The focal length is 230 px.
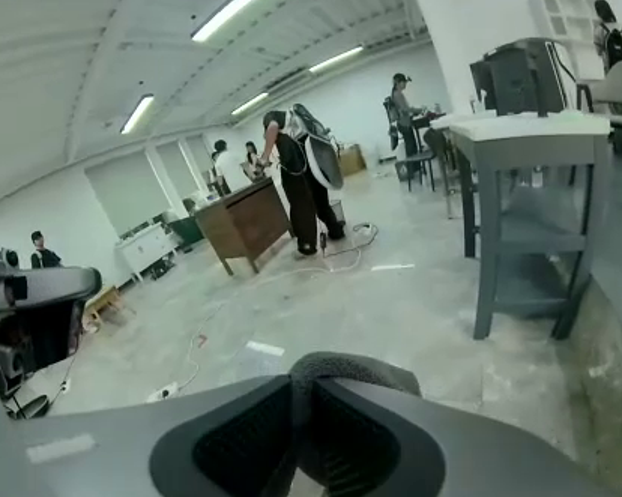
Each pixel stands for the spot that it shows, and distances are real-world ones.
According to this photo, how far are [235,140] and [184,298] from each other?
4402mm

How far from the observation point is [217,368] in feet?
3.71

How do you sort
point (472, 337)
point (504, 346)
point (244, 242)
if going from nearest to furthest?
1. point (504, 346)
2. point (472, 337)
3. point (244, 242)

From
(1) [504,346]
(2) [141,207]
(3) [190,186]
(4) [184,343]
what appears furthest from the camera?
(3) [190,186]

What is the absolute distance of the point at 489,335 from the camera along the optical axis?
0.76m

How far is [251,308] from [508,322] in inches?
60.20

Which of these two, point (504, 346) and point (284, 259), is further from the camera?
point (284, 259)

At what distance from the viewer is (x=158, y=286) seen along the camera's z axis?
2950 millimetres

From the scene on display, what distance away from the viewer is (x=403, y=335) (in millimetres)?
949

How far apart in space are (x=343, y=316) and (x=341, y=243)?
0.93 metres

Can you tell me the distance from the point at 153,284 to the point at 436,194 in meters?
4.11

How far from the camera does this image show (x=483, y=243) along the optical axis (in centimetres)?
60.8

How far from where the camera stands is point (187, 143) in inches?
190.81

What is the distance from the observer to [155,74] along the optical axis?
7.756ft

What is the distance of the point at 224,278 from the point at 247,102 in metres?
4.30

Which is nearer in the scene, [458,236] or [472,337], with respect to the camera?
[472,337]

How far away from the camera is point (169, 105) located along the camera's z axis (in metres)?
3.41

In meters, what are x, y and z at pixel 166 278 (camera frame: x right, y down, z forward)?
(-2.267, 0.450, 3.157)

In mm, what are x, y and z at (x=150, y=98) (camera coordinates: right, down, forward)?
(-2185, -2127, 2440)

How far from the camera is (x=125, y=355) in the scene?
1.54m

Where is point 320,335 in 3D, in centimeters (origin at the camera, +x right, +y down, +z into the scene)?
(5.3, 45.4, 113.4)

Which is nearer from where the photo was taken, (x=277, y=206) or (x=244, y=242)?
(x=244, y=242)

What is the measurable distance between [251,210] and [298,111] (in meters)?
0.96
